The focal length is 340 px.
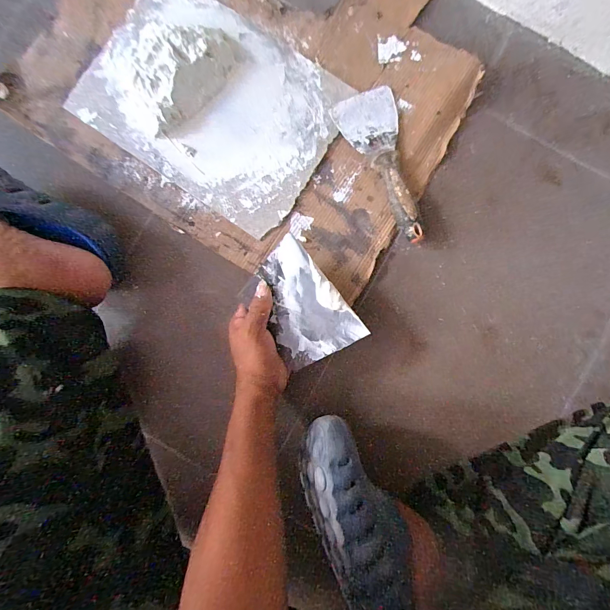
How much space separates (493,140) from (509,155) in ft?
0.097

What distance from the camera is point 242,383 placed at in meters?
0.373

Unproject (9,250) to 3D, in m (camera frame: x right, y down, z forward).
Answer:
(-0.300, -0.056, 0.350)

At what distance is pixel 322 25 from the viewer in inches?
18.68

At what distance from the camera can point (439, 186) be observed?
1.527 ft

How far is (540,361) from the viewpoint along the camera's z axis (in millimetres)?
458

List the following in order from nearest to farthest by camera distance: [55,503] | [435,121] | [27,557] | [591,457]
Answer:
[27,557] → [55,503] → [591,457] → [435,121]

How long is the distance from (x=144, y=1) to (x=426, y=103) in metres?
0.415

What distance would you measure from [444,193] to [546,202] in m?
0.141

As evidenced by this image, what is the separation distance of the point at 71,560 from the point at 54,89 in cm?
56.9

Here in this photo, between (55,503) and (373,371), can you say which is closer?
(55,503)

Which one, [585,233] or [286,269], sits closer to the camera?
[286,269]

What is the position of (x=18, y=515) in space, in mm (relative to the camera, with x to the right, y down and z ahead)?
(-227, 167, 273)

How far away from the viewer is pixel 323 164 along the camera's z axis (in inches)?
18.24

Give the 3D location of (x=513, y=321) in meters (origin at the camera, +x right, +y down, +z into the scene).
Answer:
(0.277, 0.022, 0.458)

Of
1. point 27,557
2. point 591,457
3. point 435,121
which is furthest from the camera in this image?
point 435,121

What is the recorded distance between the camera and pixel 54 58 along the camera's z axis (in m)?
0.485

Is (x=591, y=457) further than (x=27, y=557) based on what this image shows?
Yes

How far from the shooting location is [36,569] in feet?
0.882

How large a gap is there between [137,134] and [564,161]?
583 millimetres

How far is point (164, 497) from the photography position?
0.403 m

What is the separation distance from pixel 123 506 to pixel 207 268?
0.285 m

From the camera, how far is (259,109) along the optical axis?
460mm
